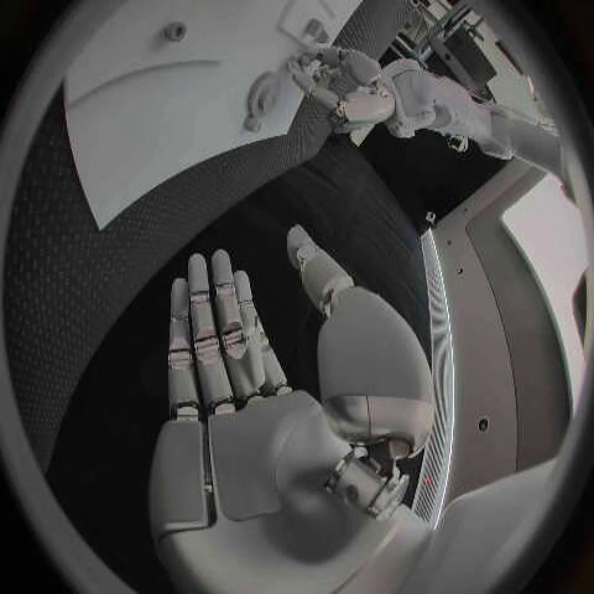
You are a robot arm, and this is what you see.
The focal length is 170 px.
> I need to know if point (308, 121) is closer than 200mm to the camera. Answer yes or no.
No
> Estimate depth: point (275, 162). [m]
0.405m
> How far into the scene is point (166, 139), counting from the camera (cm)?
11.2cm
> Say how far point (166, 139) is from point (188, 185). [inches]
3.4in
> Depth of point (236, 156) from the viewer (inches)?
9.9in
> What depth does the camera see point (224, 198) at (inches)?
12.2in
